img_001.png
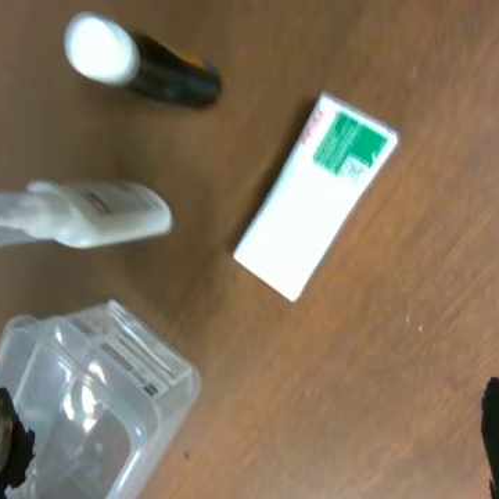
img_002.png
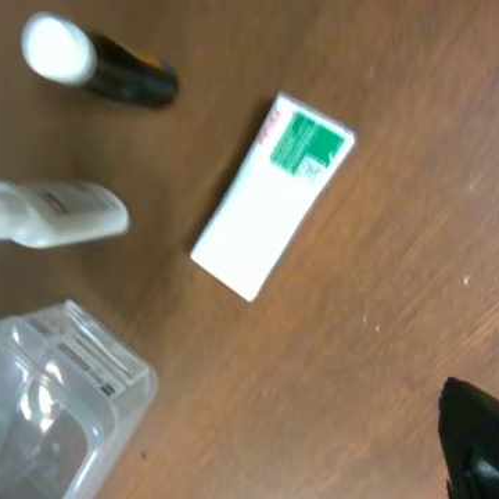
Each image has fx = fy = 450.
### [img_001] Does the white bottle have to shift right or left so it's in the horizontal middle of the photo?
right

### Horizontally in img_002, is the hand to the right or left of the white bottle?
right

